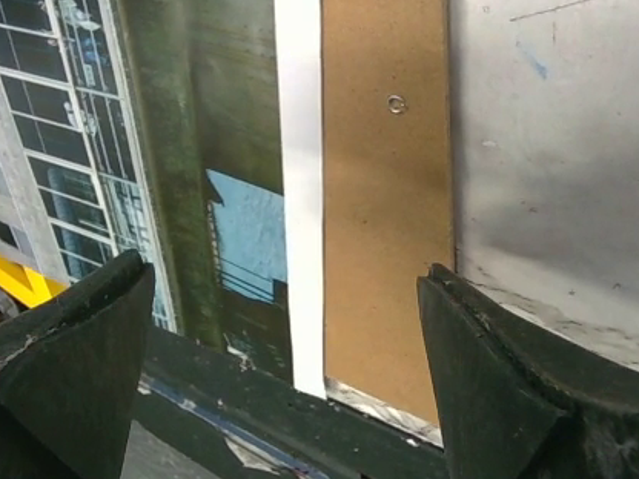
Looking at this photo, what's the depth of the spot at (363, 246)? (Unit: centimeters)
Approximately 18.1 centimeters.
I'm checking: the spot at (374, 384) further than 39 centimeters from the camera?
no
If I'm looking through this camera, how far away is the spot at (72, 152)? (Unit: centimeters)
Roughly 23.2 centimeters.
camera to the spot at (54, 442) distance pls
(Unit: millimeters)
Depth: 96 millimeters.
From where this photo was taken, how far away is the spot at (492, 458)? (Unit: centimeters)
The depth is 9.2 centimeters.
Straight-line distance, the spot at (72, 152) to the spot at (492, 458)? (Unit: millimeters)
approx 198 millimeters
